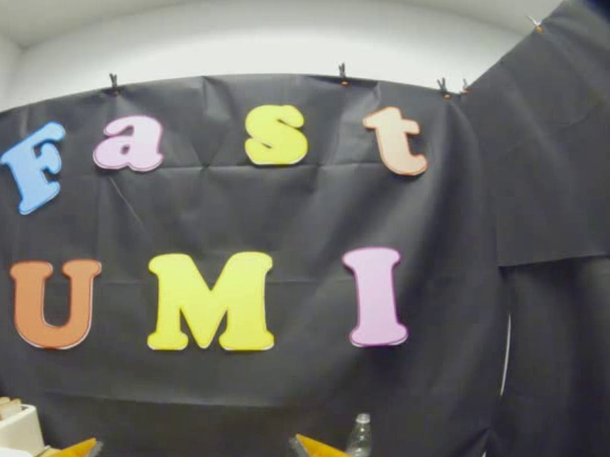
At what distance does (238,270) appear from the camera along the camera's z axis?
99.8 cm

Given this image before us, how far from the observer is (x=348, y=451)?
65.2 cm

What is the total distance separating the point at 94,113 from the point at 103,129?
10.1 cm

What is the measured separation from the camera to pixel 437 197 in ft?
3.729

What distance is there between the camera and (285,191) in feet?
3.635

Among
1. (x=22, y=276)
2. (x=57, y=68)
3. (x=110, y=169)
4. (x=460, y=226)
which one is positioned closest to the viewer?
(x=22, y=276)

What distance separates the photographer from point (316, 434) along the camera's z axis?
2.739 feet

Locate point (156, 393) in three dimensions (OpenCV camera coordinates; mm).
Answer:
(-382, 498, 811)

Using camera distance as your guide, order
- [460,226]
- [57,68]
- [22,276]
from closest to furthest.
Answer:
[22,276] → [460,226] → [57,68]

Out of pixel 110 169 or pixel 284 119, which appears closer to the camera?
pixel 110 169

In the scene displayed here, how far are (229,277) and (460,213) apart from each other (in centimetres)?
79.5

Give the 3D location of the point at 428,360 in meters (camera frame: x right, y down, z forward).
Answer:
(0.383, 0.398, 0.953)

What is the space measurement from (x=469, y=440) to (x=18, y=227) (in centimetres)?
162.2

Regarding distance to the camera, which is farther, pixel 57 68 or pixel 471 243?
pixel 57 68

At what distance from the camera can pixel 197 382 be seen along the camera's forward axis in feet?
2.776

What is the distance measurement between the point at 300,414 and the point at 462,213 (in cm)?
87.5

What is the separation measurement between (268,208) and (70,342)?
0.736 m

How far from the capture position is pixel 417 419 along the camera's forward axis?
884 millimetres

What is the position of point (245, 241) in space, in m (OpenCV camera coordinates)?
(-0.172, 0.043, 1.036)

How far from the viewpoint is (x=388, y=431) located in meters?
0.863

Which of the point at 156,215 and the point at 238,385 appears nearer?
the point at 238,385

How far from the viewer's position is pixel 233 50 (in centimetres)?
142.6

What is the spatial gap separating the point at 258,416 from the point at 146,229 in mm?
688
